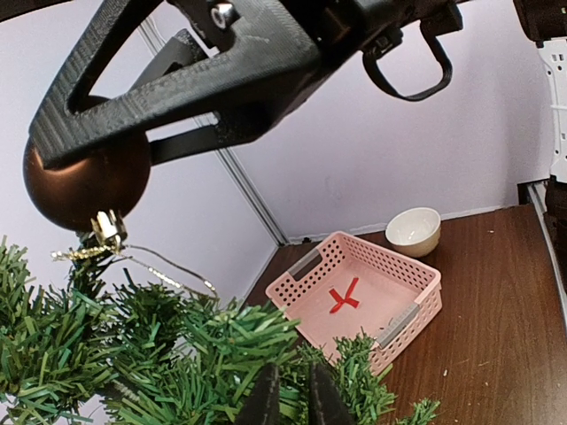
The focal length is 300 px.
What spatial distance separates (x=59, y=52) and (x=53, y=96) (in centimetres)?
71.5

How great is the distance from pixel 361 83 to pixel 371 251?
34.9 cm

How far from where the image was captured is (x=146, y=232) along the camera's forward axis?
2.043 feet

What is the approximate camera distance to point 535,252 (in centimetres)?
40.3

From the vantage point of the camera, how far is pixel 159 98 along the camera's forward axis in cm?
6.4

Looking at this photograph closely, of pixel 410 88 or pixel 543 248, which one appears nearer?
pixel 543 248

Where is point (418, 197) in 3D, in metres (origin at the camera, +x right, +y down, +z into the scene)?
(0.312, -0.059, 0.686)

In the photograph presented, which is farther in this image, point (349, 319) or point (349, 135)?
point (349, 135)

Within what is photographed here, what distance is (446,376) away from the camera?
342 millimetres

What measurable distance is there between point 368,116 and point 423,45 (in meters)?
0.20

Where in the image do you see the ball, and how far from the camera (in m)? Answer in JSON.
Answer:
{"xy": [84, 181], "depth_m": 0.071}

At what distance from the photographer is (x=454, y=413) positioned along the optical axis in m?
0.29

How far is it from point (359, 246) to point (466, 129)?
1.126 feet

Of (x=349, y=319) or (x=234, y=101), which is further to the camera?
(x=349, y=319)

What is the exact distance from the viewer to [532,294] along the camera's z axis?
35.2 centimetres

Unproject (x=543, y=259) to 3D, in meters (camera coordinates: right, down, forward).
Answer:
(0.431, 0.065, 0.381)

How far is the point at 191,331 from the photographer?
11.2cm

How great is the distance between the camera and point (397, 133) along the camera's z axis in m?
0.61
